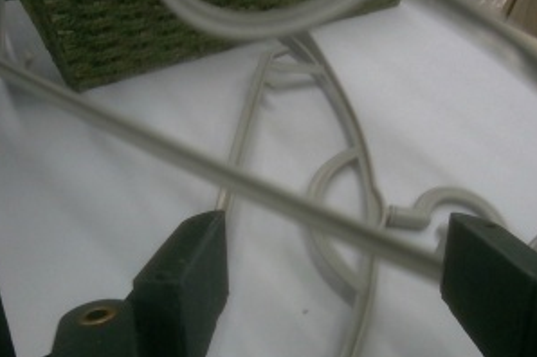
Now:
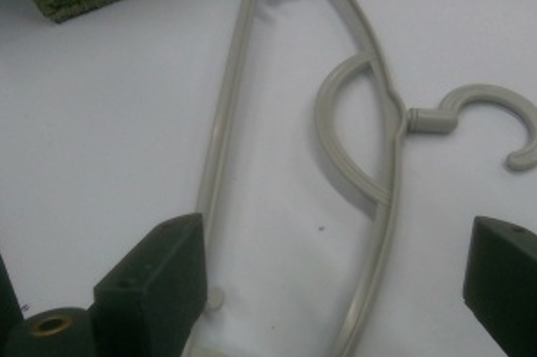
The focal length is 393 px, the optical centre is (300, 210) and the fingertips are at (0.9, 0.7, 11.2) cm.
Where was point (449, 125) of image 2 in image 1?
[423, 222]
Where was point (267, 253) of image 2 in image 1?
[255, 331]
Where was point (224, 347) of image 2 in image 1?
out of view
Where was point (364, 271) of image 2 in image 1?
[344, 349]
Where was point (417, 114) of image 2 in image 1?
[395, 211]
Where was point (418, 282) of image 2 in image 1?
out of view
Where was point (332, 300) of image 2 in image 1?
out of view
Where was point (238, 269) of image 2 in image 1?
[227, 345]
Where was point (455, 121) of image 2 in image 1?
[428, 219]
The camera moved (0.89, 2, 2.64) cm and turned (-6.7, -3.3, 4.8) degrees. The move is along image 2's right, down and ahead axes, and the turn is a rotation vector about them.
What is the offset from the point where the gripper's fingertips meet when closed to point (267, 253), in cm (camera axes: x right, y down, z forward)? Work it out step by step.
In image 1: (255, 331)
Lens distortion: small
Corrected for the turn = (255, 331) rotated by (6.7, 3.3, -4.8) degrees = (287, 284)
Parallax in y = 284 - 253 = 31 px
Pixels from centre = 284 - 210 = 74 px
Depth = (focal length * move down - pixels from centre * move ahead) / parallax = (393 * 2 - 74 * 2.64) / 31 = (786 - 195.36) / 31 = 590.64 / 31 = 19.1 cm
Right of the camera = (x - centre x) * depth / focal length = (267 - 300) * 19.1 / 393 = -1.6 cm
Down from the camera = (y - centre y) * depth / focal length = (253 - 210) * 19.1 / 393 = 2.1 cm
Offset = (right, down, depth) - fingertips = (-1.6, 2.1, 19.1) - (0.9, 0.7, 11.2) = (-2.5, 1.4, 7.9) cm
Between the fingers? no
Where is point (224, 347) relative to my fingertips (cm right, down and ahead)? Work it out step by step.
In image 1: out of view, so can't triangulate
Depth: about 16.5 cm
Right of the camera = (x - centre x) * depth / focal length = (224 - 300) * 16.5 / 393 = -3.2 cm
Down from the camera = (y - centre y) * depth / focal length = (347 - 210) * 16.5 / 393 = 5.8 cm
Offset = (right, down, depth) - fingertips = (-3.2, 5.8, 16.5) - (0.9, 0.7, 11.2) = (-4.1, 5.1, 5.3) cm
Between the fingers? no
